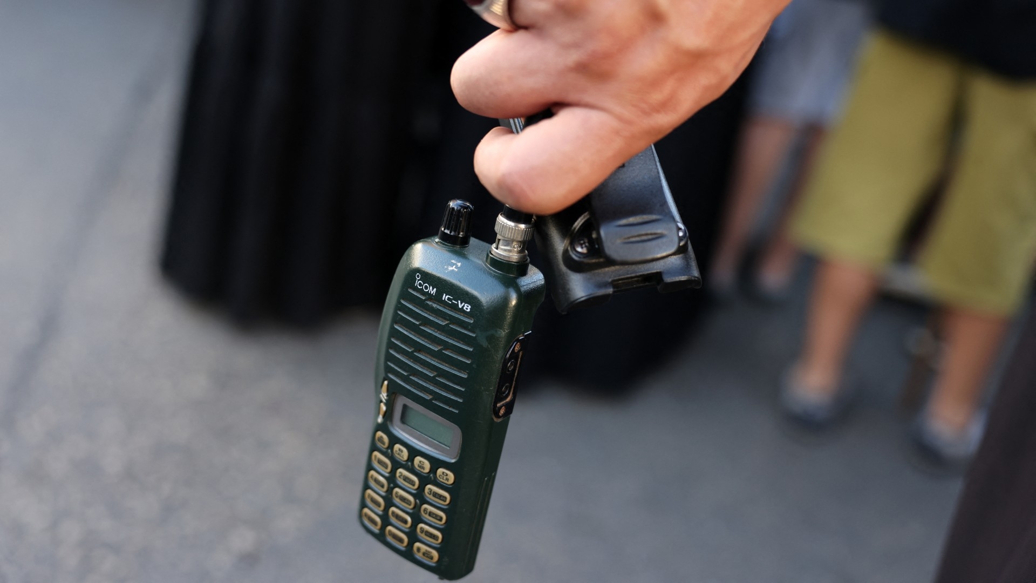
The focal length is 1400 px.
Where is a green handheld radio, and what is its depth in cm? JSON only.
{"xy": [447, 387], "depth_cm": 52.5}
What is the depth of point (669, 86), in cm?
43.7
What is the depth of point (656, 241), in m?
0.47
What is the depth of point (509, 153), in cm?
43.9
